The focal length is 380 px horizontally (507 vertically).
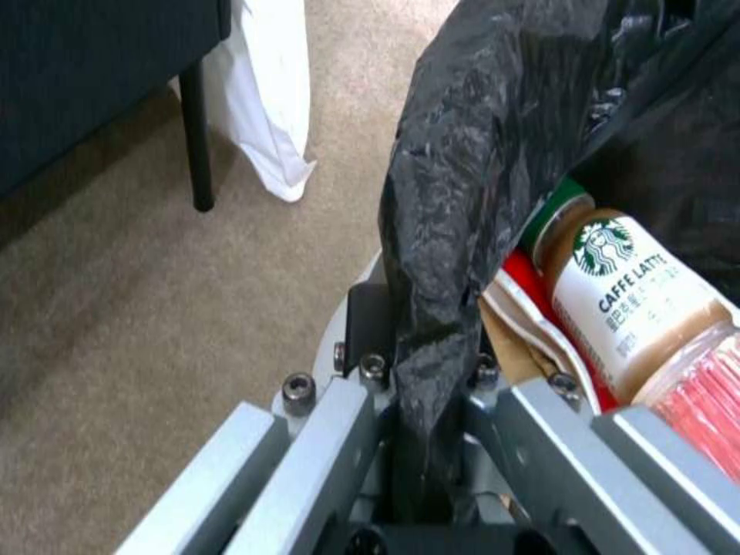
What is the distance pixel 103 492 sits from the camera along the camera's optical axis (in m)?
0.350

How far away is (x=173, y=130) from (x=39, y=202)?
166 millimetres

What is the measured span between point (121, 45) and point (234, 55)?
0.433ft

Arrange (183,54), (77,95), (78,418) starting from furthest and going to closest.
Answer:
1. (78,418)
2. (183,54)
3. (77,95)

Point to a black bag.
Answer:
(477, 155)

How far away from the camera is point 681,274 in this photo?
0.490 ft

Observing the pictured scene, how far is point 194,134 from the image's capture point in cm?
41.7

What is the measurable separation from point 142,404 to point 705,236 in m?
0.460

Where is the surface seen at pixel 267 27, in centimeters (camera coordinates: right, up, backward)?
(-10.0, 18.3, -36.9)

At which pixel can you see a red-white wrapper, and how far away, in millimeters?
(533, 303), 172 millimeters

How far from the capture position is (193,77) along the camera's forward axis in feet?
1.216

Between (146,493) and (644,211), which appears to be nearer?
(644,211)

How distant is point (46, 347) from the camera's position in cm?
38.4

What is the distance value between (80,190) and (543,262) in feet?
1.703

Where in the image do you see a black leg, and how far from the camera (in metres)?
[197, 140], 0.422 metres

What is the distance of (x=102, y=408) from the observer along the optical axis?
0.376 metres

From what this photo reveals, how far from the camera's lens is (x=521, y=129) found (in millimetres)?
110

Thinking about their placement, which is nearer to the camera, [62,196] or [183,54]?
[183,54]

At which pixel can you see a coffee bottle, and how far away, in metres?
(625, 301), 0.151 metres

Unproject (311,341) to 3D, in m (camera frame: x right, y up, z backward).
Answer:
(-0.070, -0.060, -0.460)

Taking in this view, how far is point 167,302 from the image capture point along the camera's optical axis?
43.3cm
